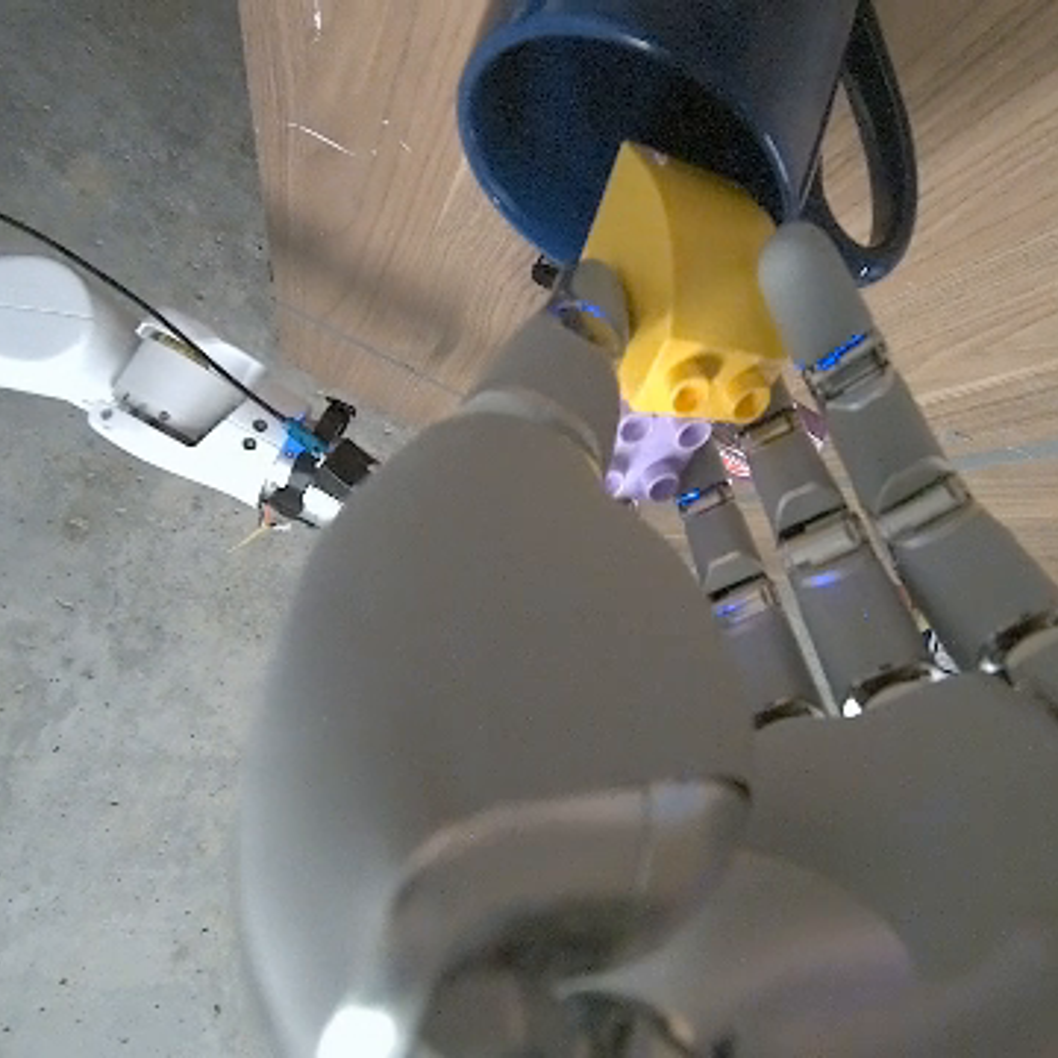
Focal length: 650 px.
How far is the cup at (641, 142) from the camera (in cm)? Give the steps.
Real size ≈ 12.1 cm
Endpoints: (462, 142), (909, 142)
Size in the image = 909 - 462 = 447 px
Distance = focal length × real size / size in the image = 650 × 12.1 / 447 = 17.6 cm
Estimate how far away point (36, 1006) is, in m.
0.73
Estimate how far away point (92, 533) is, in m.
0.74
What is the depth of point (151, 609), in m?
0.77
